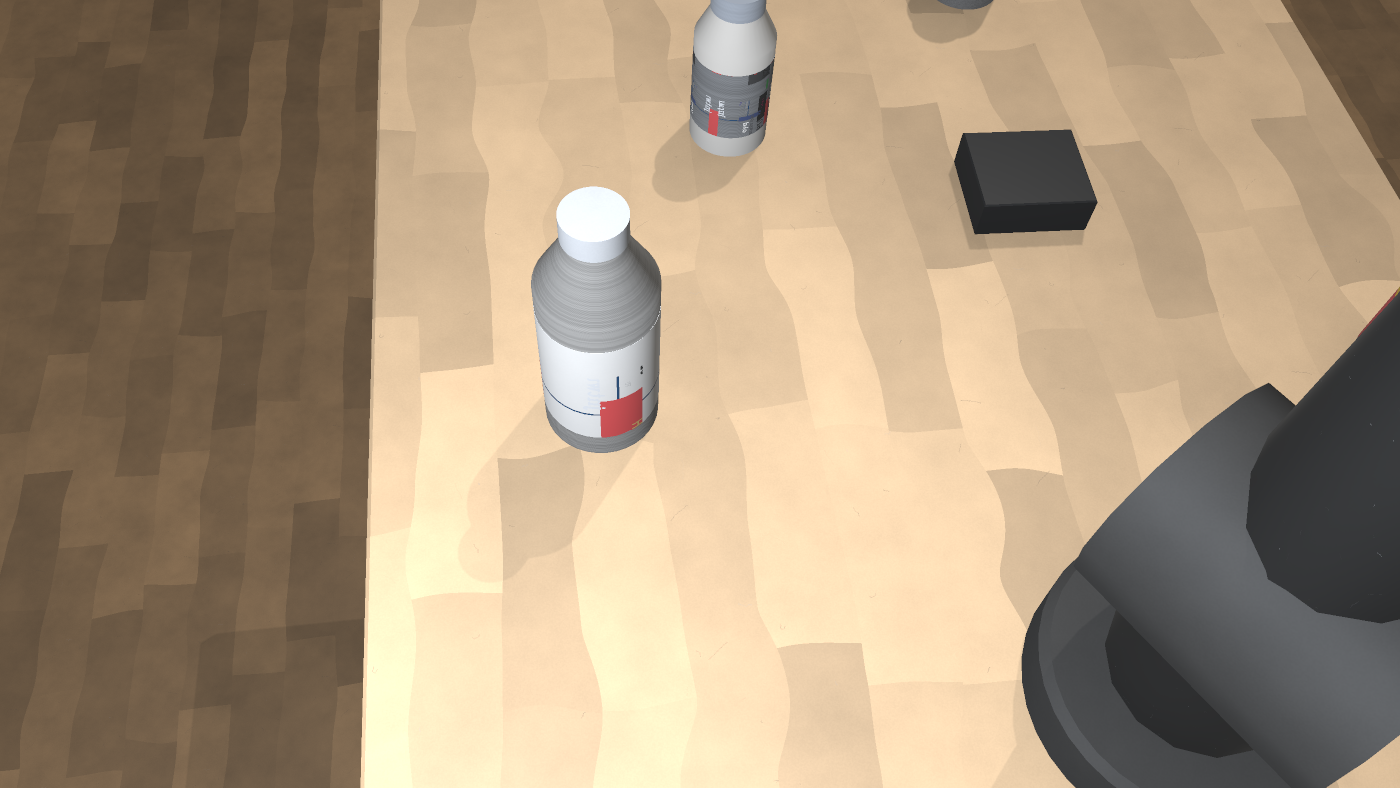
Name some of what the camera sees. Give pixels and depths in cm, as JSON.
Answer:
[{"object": "bottle", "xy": [598, 325], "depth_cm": 50.5}]

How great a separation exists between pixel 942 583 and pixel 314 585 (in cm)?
94.0

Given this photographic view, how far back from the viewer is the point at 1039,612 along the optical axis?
0.529 m

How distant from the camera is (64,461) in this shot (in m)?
1.390

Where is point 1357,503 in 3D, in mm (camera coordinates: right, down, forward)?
(197, 33, 358)

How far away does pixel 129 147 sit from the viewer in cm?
166.4

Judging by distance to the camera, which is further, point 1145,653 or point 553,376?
point 553,376

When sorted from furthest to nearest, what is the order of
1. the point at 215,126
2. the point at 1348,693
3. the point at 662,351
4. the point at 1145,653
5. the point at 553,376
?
the point at 215,126 > the point at 662,351 > the point at 553,376 > the point at 1145,653 > the point at 1348,693

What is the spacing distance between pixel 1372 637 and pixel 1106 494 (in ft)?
0.697

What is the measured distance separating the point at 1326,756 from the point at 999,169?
1.239ft

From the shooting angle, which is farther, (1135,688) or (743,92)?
(743,92)

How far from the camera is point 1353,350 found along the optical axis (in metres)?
0.370

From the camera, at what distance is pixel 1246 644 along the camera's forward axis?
15.70 inches

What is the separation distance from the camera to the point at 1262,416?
0.417 metres

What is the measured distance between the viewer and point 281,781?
120.3cm

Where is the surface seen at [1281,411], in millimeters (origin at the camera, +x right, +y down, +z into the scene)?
(206, 6, 424)

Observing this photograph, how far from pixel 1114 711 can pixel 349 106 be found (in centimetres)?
151.0

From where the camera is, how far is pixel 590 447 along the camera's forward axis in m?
0.586
